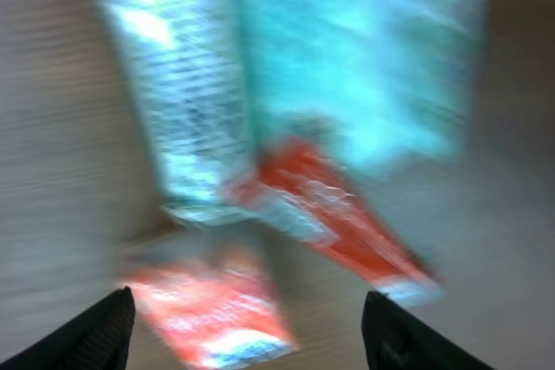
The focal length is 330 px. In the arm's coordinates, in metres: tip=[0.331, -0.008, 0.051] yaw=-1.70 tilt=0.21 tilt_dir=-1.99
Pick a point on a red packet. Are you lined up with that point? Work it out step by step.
Red packet: at (299, 196)
Spot straight below the gripper: (220, 201)
Offset right in the picture ≈ 0.037 m
Offset up in the picture ≈ -0.002 m
Picture right, in the arm's axes = (cos(yaw), sin(yaw)) = (cos(-1.70), sin(-1.70)) = (-0.129, -0.992)
Picture up, in the arm's axes = (-sin(yaw), cos(yaw)) = (0.992, -0.129)
Move = offset right × picture right + offset up × picture up = 0.037 × (-0.129, -0.992) + (-0.002) × (0.992, -0.129) = (-0.007, -0.036) m
New position = tip + move = (0.331, -0.008) + (-0.007, -0.036) = (0.324, -0.044) m
Length of the move = √((-0.007)² + (-0.036)²) = 0.037 m
Lined up (within 0.02 m)? 0.037 ≥ 0.02, so no
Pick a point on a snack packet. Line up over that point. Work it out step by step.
Snack packet: at (199, 283)
Spot straight below the gripper: (220, 201)
Offset right in the picture ≈ -0.012 m
Offset up in the picture ≈ -0.046 m
Picture right, in the arm's axes = (cos(yaw), sin(yaw)) = (cos(-1.70), sin(-1.70)) = (-0.129, -0.992)
Picture up, in the arm's axes = (-sin(yaw), cos(yaw)) = (0.992, -0.129)
Move = offset right × picture right + offset up × picture up = -0.012 × (-0.129, -0.992) + (-0.046) × (0.992, -0.129) = (-0.044, 0.018) m
New position = tip + move = (0.331, -0.008) + (-0.044, 0.018) = (0.287, 0.010) m
Length of the move = √((-0.044)² + 0.018²) = 0.048 m
Lined up already (within 0.02 m)? 0.048 ≥ 0.02, so no
